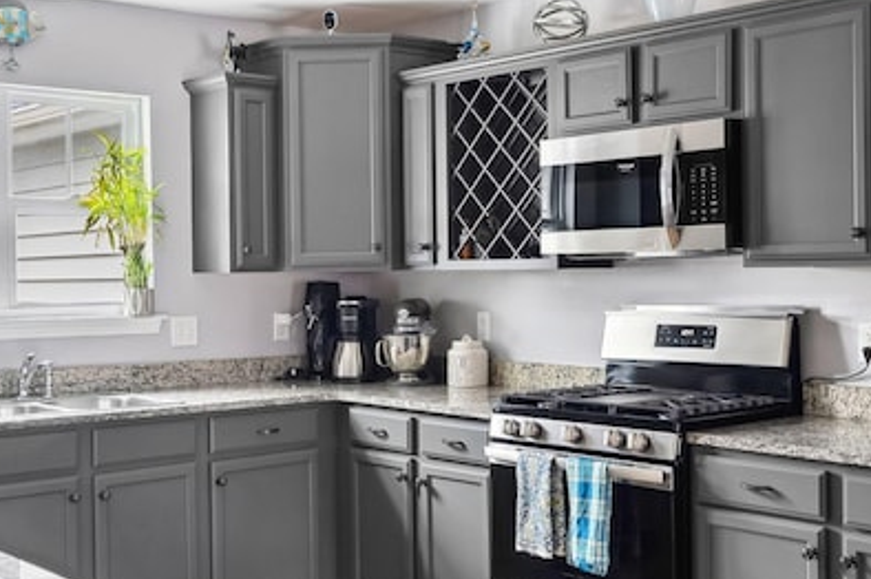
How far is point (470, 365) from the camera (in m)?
4.836
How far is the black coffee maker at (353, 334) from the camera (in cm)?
513.9
